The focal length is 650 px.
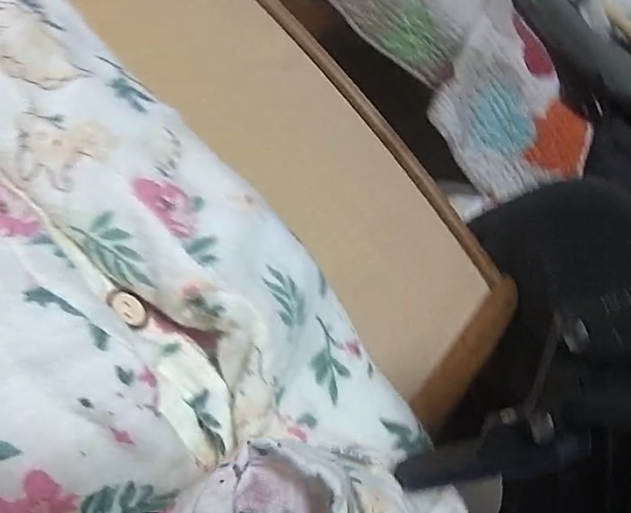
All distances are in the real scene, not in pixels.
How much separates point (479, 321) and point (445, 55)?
612 mm

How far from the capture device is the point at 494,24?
875 mm

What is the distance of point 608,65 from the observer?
94.8cm

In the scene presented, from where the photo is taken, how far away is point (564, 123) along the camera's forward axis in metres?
0.89

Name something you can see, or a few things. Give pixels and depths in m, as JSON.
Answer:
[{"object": "floral baby garment", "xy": [3, 258], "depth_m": 0.175}]

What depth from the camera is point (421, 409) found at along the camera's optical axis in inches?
11.21

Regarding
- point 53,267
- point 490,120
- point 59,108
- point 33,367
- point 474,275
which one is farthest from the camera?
point 490,120

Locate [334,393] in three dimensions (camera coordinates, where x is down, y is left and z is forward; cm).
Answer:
(4.8, -0.7, 22.7)

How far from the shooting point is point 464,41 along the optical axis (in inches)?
33.40

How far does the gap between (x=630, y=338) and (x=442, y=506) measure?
3.52 inches

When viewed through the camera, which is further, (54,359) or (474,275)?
(474,275)

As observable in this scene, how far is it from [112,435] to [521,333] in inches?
11.02

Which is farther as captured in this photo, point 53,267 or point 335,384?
point 335,384

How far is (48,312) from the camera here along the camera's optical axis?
174mm

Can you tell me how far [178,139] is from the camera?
0.799 feet

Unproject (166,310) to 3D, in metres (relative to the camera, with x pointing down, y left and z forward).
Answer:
(0.017, 0.047, 0.203)

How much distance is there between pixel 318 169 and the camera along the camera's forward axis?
1.063ft

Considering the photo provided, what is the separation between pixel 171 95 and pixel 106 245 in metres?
0.11
